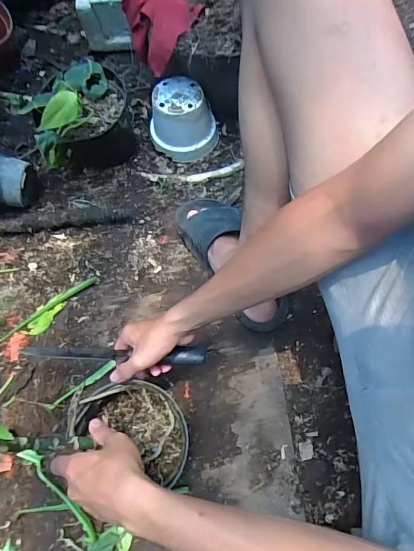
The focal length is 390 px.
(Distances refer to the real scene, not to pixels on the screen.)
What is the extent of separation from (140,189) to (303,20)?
20.21 inches

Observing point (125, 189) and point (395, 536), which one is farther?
point (125, 189)

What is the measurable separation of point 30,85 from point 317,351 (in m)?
0.888

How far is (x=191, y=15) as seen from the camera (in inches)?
26.24

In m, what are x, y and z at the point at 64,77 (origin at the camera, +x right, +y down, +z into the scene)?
(-0.252, -0.357, 0.742)

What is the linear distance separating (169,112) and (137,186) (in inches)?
6.26

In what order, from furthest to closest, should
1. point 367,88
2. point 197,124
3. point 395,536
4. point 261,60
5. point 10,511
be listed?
1. point 197,124
2. point 10,511
3. point 261,60
4. point 367,88
5. point 395,536

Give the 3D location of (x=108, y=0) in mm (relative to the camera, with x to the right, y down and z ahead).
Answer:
(-200, -572, 851)

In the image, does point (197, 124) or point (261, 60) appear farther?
point (197, 124)

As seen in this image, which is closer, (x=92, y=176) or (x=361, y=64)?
(x=361, y=64)

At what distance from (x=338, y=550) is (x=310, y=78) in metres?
0.403

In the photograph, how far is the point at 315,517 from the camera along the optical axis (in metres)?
0.567

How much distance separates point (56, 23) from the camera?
1000mm

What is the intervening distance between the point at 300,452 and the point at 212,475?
0.466ft

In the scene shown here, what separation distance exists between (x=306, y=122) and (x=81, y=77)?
1.716 feet

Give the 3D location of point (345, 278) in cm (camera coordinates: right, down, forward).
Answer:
(15.2, 0.3, 41.5)

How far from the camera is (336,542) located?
284 mm

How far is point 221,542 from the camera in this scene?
12.04 inches

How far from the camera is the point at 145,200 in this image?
806 millimetres

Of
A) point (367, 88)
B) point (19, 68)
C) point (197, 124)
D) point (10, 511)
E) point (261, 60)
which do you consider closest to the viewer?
point (367, 88)

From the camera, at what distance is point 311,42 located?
0.361 meters

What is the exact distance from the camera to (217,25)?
26.04 inches

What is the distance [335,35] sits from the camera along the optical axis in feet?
1.141
